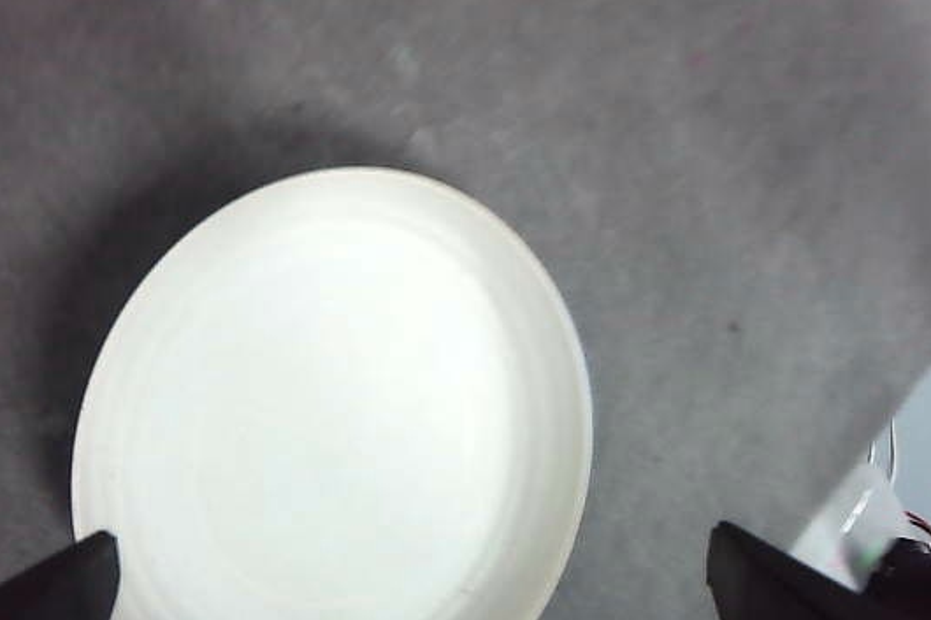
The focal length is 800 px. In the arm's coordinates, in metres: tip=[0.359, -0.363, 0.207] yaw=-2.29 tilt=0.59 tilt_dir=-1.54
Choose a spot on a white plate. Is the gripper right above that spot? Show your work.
White plate: pixel (336, 445)
Where the gripper would land: (206, 459)
Gap right in the picture ~ 0.048 m
Gap up in the picture ~ 0.002 m
Picture right, in the arm's axes = (cos(yaw), sin(yaw)) = (cos(-2.29), sin(-2.29)) = (-0.659, -0.752)
Picture up, in the arm's axes = (-sin(yaw), cos(yaw)) = (0.752, -0.659)
Move = gap right * picture right + gap up * picture up = 0.048 * (-0.659, -0.752) + 0.002 * (0.752, -0.659) = (-0.030, -0.037) m
Goal = tip + move = (0.359, -0.363) + (-0.030, -0.037) = (0.329, -0.400) m
Length of the move = sqrt((-0.030)**2 + (-0.037)**2) = 0.048 m
Lined up (within 0.02 m)? 0.048 >= 0.02, so no
